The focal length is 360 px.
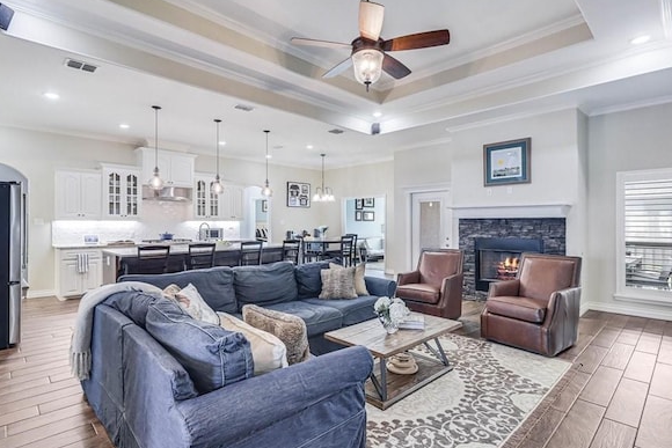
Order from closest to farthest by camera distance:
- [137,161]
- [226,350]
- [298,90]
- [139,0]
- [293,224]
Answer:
1. [226,350]
2. [139,0]
3. [298,90]
4. [137,161]
5. [293,224]

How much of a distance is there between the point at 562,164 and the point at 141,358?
5518mm

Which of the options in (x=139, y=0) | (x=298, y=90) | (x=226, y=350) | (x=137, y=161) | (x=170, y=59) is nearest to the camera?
(x=226, y=350)

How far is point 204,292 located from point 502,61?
13.9 feet

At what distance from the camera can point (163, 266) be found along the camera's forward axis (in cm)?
482

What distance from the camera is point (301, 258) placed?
7192 mm

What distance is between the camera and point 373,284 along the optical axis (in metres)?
4.39

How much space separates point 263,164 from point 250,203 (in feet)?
3.44

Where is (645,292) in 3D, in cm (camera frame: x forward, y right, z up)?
(503, 423, -93)

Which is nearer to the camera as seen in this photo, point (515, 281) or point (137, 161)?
point (515, 281)

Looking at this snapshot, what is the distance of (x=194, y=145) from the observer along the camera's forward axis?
768 centimetres

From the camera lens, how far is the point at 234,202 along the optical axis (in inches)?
340

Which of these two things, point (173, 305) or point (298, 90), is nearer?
point (173, 305)

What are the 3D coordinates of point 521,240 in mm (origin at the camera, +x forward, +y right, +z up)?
(5607, 2849, -248)

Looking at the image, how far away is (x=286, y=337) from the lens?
2075 millimetres

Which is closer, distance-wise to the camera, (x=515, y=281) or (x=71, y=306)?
(x=515, y=281)

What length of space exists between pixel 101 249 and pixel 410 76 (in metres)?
5.93

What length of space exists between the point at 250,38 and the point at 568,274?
4.35 meters

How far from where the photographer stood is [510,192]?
561 centimetres

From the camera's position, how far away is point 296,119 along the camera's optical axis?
18.3ft

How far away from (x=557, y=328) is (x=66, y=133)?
320 inches

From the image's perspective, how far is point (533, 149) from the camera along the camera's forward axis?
536cm

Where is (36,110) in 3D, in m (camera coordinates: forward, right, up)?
(5.27, -4.45, 1.69)
